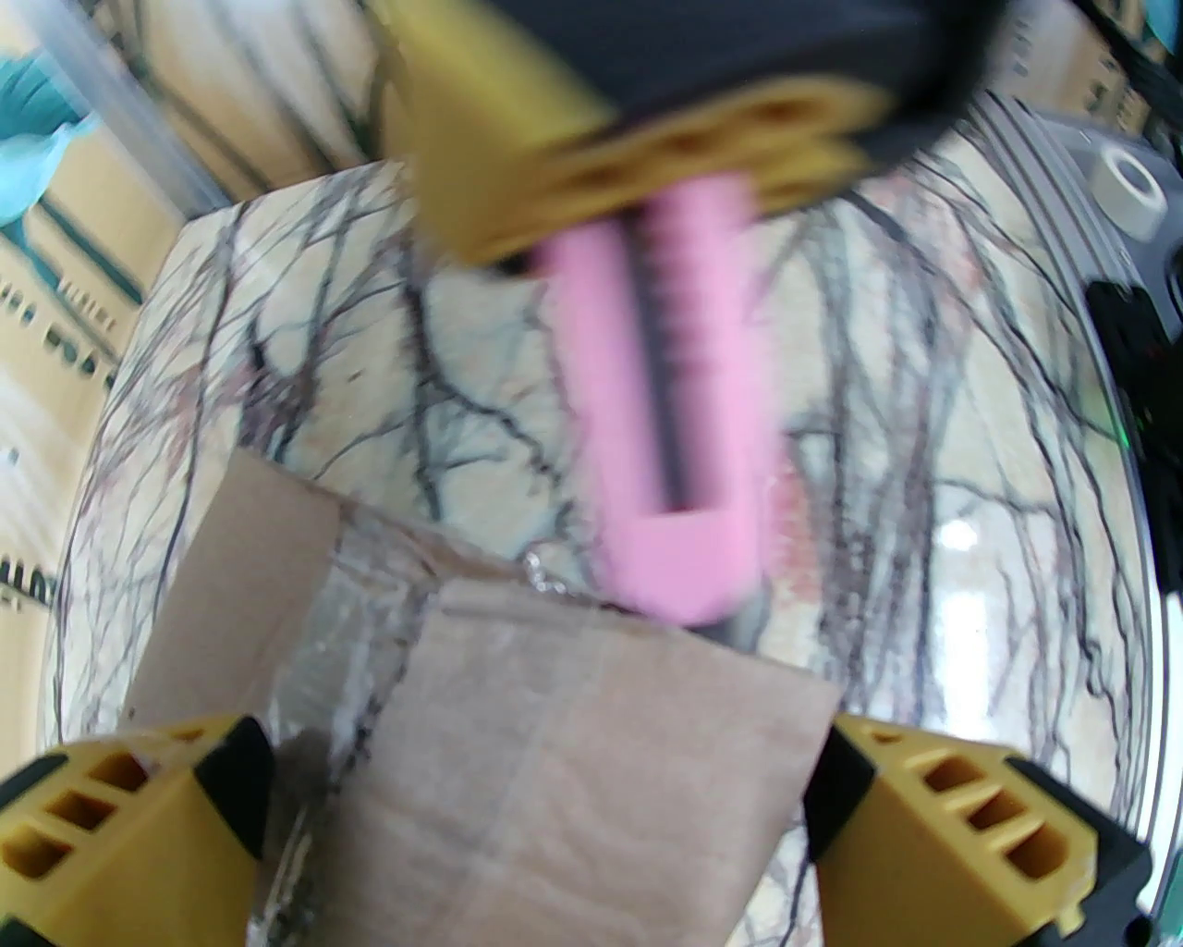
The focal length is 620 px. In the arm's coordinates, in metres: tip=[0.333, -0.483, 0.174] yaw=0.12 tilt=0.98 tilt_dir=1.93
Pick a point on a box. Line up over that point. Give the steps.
Box: pixel (573, 786)
Where the gripper would land: (504, 738)
Offset right in the picture ~ 0.013 m
Offset up in the picture ~ -0.007 m
Picture right, in the arm's axes = (cos(yaw), sin(yaw)) = (cos(0.12), sin(0.12)) = (0.993, 0.120)
Picture up, in the arm's axes = (-sin(yaw), cos(yaw)) = (-0.120, 0.993)
Move = offset right * picture right + offset up * picture up = 0.013 * (0.993, 0.120) + (-0.007) * (-0.120, 0.993) = (0.014, -0.005) m
New position = tip + move = (0.333, -0.483) + (0.014, -0.005) = (0.347, -0.488) m
Length of the move = sqrt(0.014**2 + (-0.005)**2) = 0.015 m
Lined up before moving (within 0.02 m)? 0.015 < 0.02, so yes
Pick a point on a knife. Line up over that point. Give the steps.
Knife: pixel (665, 416)
Where the gripper would land: (504, 738)
Offset right in the picture ~ 0.031 m
Offset up in the picture ~ 0.040 m
Picture right, in the arm's axes = (cos(yaw), sin(yaw)) = (cos(0.12), sin(0.12)) = (0.993, 0.120)
Picture up, in the arm's axes = (-sin(yaw), cos(yaw)) = (-0.120, 0.993)
Move = offset right * picture right + offset up * picture up = 0.031 * (0.993, 0.120) + 0.040 * (-0.120, 0.993) = (0.026, 0.043) m
New position = tip + move = (0.333, -0.483) + (0.026, 0.043) = (0.359, -0.440) m
Length of the move = sqrt(0.026**2 + 0.043**2) = 0.050 m
Lined up before moving (within 0.02 m)? 0.050 >= 0.02, so no
